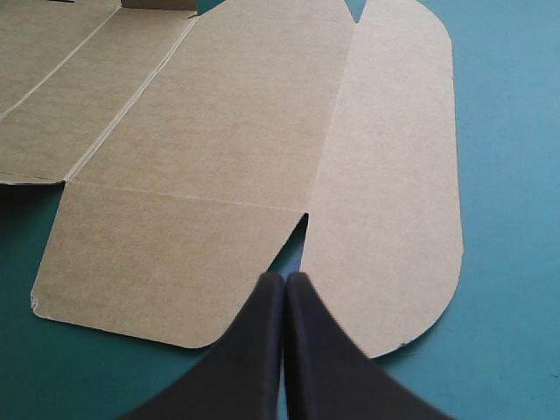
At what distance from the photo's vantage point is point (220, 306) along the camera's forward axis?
0.826 ft

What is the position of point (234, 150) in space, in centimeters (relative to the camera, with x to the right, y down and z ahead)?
(-3.6, -3.1, 34.2)

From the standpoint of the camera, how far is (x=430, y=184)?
0.316 metres

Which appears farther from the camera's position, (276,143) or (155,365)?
(276,143)

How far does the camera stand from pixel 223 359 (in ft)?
0.251

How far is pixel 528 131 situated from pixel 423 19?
0.199 meters

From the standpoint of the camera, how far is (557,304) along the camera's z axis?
25.1 centimetres

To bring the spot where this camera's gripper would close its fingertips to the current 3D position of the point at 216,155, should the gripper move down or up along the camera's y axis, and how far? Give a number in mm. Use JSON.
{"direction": "up", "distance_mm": 59}

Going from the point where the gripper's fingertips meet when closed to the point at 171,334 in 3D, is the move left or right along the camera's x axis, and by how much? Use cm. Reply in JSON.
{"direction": "left", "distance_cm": 6.1}

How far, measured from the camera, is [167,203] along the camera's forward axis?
0.305 m

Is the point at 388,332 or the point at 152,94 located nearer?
the point at 388,332

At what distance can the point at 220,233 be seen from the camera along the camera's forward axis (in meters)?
0.287

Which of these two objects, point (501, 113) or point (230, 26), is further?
point (230, 26)

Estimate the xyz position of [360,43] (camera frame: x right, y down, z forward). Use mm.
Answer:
(85, -153, 453)

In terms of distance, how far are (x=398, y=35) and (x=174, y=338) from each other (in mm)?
380

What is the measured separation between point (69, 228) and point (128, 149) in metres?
0.082

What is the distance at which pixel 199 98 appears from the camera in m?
0.390

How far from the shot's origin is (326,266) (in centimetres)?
26.9

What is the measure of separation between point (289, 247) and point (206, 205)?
67 millimetres

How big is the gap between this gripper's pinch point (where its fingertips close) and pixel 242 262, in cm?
15.2

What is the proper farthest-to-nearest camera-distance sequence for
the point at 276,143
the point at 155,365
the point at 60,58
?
the point at 60,58
the point at 276,143
the point at 155,365

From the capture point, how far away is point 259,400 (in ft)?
0.208

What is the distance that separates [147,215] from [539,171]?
0.286 meters

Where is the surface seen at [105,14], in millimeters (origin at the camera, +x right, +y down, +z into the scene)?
(-200, -202, 502)

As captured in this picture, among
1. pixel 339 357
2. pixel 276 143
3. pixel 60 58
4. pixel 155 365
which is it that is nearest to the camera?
pixel 339 357

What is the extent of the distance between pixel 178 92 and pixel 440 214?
0.250 meters

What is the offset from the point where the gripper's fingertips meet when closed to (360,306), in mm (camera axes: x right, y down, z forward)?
(46, 36, 128)
